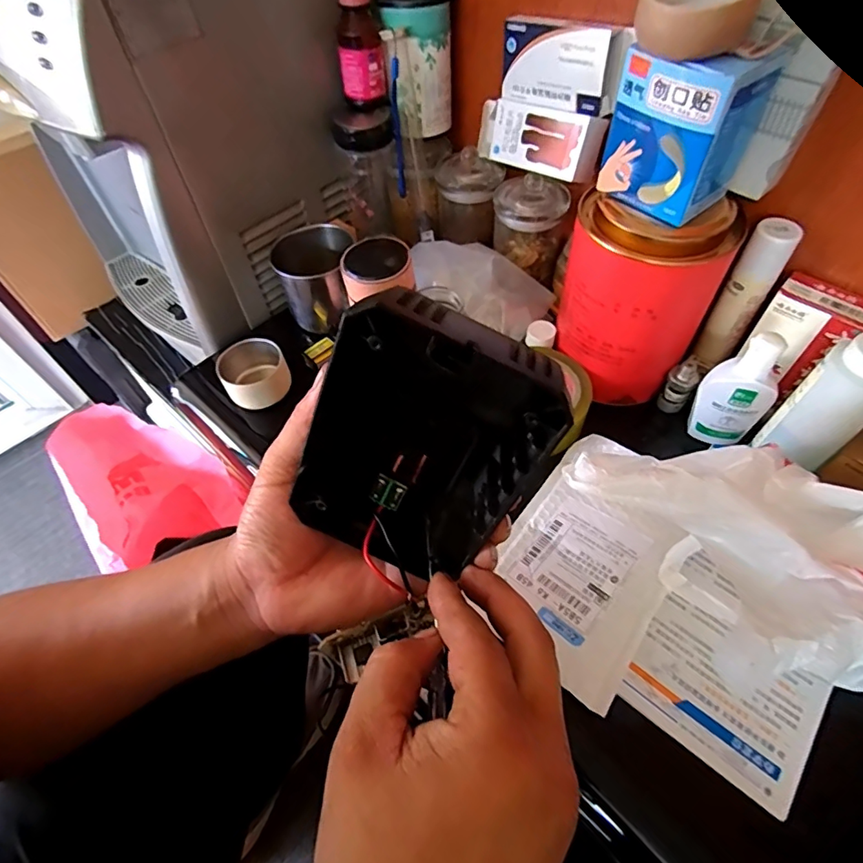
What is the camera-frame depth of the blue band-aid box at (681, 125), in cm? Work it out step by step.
Edges: (728, 54), (653, 219)
Actual span parallel to the image plane ≈ 12.7 cm
Apparent span = √((728 − 653)² + (219 − 54)²) = 181 px
Focal length ≈ 500 px
Depth = focal length × actual span / apparent span = 500 × 12.7 / 181 = 35.1 cm
